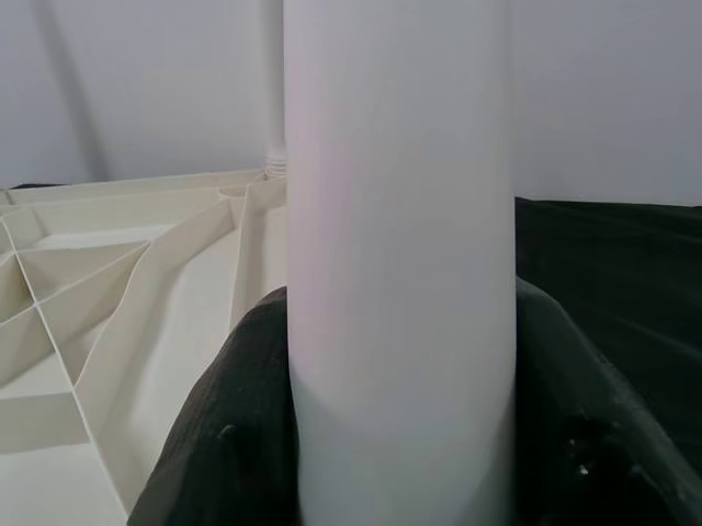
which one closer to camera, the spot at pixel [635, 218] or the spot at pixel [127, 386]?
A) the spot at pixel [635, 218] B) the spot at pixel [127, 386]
B

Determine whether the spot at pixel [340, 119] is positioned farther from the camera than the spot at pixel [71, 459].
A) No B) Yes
A

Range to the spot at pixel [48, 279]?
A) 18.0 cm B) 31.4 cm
B

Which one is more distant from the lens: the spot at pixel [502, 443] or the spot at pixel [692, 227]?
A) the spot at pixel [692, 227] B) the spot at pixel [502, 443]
A

